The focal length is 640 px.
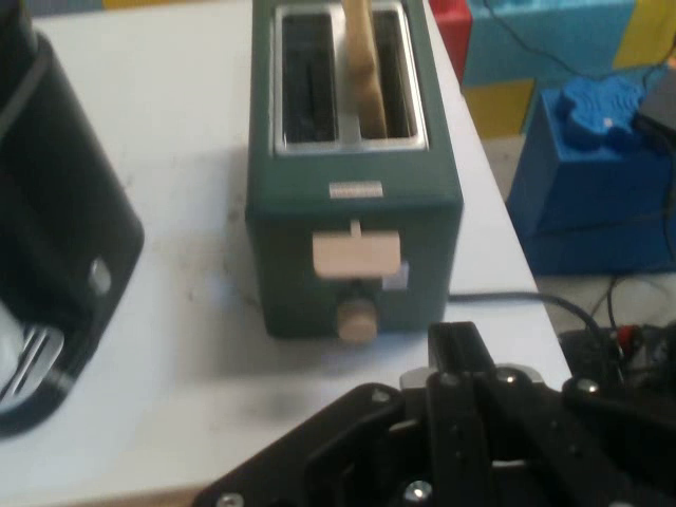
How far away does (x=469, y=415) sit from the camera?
0.122 m

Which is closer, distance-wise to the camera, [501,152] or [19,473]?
[19,473]

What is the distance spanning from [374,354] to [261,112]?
0.194 metres

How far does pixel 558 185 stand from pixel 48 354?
2.468ft

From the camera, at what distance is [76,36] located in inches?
27.82

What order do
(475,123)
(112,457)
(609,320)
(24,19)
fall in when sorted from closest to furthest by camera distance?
1. (24,19)
2. (112,457)
3. (609,320)
4. (475,123)

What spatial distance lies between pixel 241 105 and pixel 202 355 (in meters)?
0.278

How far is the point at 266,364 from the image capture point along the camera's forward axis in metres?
0.471

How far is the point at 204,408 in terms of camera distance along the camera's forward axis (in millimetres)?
453

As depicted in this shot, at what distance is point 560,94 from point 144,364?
740 millimetres

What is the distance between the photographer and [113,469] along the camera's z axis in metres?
0.427

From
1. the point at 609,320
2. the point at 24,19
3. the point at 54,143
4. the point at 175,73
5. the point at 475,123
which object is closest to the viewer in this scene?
the point at 24,19

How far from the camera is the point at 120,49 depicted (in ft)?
2.274

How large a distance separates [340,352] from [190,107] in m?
0.311

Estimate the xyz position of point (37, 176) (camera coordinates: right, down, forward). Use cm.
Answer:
(-18.1, -4.6, 38.8)

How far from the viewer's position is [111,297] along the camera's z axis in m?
0.491

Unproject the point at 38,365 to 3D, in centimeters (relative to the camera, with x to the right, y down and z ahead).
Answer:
(-20.3, 7.7, 43.6)

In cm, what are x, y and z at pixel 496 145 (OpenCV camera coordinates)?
(33.5, -22.8, 136.0)

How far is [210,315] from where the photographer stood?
1.633 ft

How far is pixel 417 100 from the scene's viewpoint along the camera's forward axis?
40.8 cm

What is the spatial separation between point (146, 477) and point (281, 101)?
0.261 metres

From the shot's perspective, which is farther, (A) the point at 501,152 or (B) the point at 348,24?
(A) the point at 501,152

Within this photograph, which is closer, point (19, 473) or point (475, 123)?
point (19, 473)
